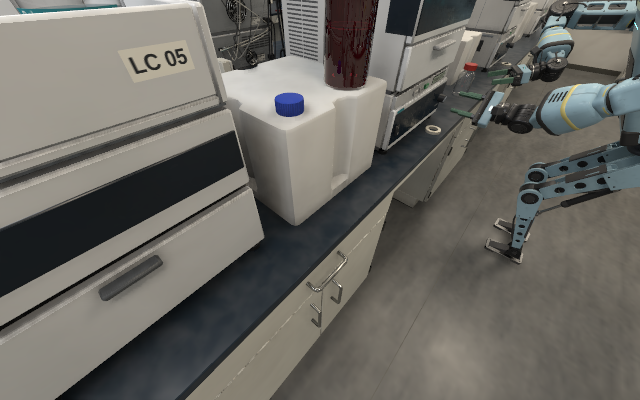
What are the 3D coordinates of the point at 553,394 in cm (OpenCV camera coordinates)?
(96.4, 80.3, 96.1)

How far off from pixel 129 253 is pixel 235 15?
4.508 ft

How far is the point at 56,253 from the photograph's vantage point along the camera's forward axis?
9.21 inches

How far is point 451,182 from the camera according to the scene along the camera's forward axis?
1.915 metres

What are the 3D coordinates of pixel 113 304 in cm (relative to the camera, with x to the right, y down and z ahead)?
(-27.4, 13.9, 30.9)

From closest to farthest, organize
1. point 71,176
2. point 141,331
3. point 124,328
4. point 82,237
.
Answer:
point 71,176 → point 82,237 → point 124,328 → point 141,331

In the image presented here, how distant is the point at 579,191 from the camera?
1.029m

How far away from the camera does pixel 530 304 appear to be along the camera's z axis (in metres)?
1.219

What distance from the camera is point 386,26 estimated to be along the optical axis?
0.558m

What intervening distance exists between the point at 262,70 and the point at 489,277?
1.538 m

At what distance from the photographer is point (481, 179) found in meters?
1.945

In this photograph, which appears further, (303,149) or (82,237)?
(303,149)

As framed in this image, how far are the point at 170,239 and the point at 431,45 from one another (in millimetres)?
756

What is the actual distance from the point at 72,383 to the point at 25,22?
16.88 inches

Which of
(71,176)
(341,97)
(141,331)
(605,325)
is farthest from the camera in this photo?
(605,325)

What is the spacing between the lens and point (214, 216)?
0.368 m

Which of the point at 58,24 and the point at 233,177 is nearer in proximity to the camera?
the point at 58,24

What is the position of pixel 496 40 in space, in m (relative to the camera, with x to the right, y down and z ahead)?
(0.985, -0.890, 1.298)

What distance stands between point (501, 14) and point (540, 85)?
3428 mm

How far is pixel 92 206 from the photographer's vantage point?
23.8 cm

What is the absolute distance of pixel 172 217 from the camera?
12.35 inches

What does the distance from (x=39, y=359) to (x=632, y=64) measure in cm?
159.1
